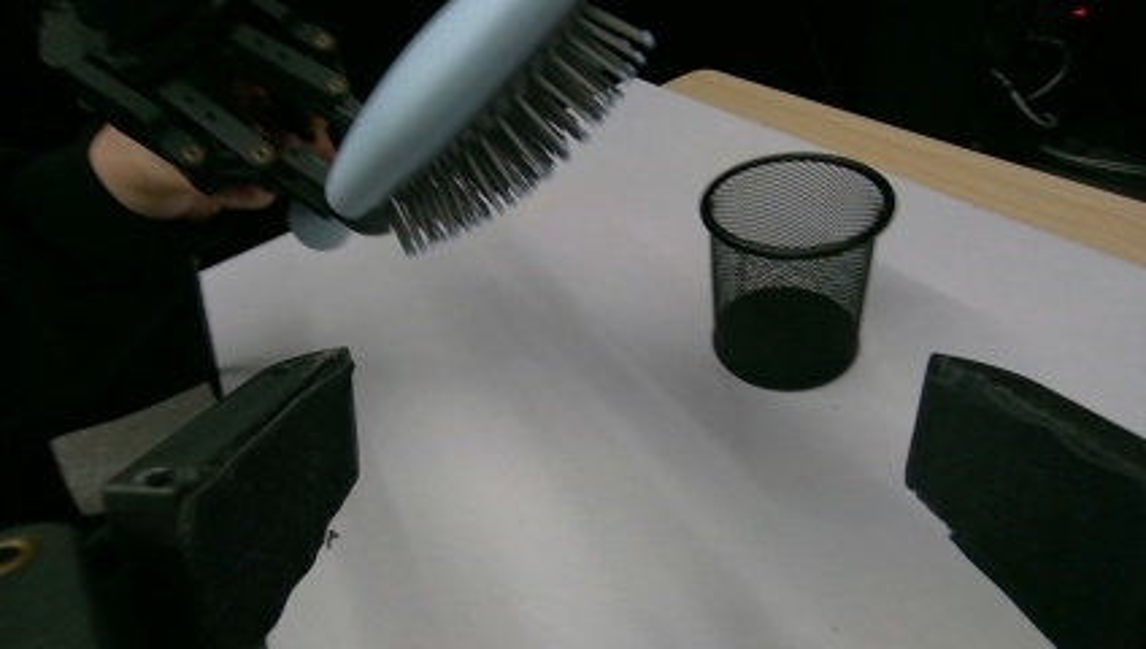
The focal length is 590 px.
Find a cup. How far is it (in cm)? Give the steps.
Position in the image: (798, 209)
Endpoints: (792, 155), (815, 384)
Span in pixels = sqrt((815 - 792)**2 + (384 - 155)**2) = 230 px
True span ~ 12.4 cm
Depth = focal length * true span / span in pixels = 590 * 12.4 / 230 = 31.8 cm
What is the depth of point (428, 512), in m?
0.311
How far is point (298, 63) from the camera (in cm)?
22.7
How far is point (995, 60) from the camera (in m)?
1.277
